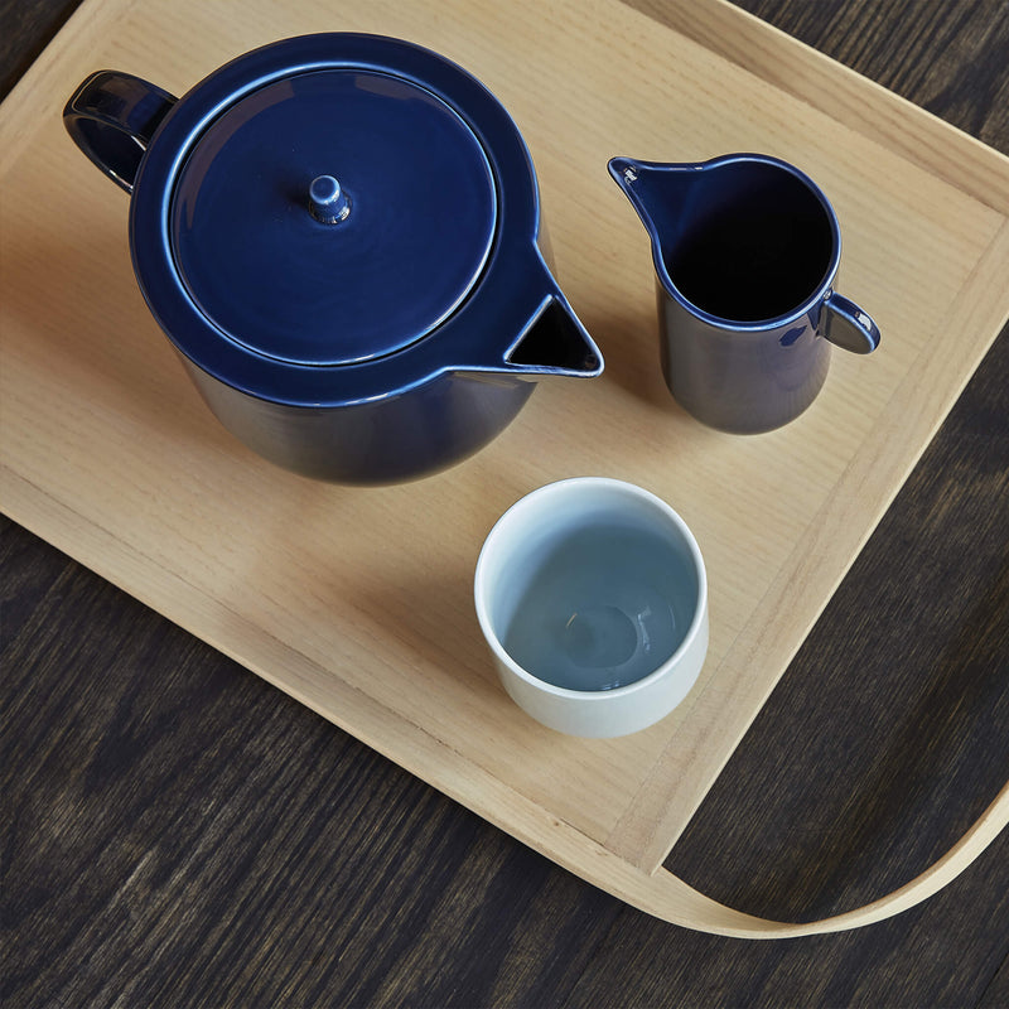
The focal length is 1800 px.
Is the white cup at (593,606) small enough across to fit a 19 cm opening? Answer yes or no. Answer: Yes.
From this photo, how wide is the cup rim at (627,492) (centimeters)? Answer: Approximately 8.2 cm.
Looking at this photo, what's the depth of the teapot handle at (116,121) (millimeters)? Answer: Approximately 632 mm.
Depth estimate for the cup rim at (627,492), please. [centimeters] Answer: Approximately 65.4 cm.
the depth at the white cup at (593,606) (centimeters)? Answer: Approximately 71.0 cm.
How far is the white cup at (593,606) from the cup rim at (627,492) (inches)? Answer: Approximately 2.9 in.
